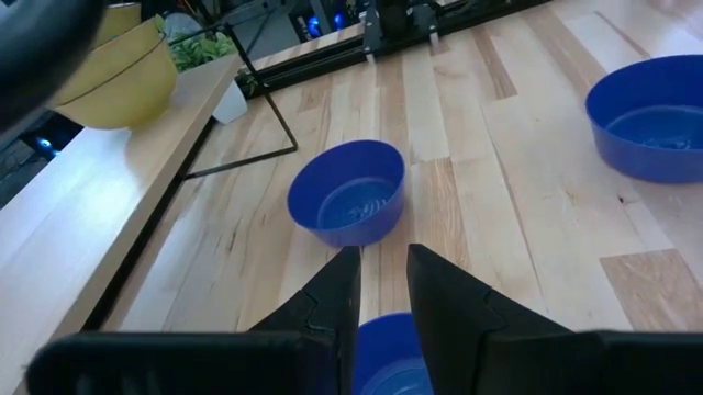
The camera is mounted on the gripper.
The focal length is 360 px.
1. Which is the more faraway one, point 337,207 or point 653,283? Tell me briefly.
Farther: point 337,207
2. Okay, how far behind point 500,318 does point 681,239 sit? Tell me briefly.
Around 18.5 cm deeper.
3. Tell me the distance between point 653,283 and point 500,318. Tell me briefly.
Just about 24.8 cm.
4. Quick one: depth of point 568,255? Tell me briefly.
26.8 cm or so.
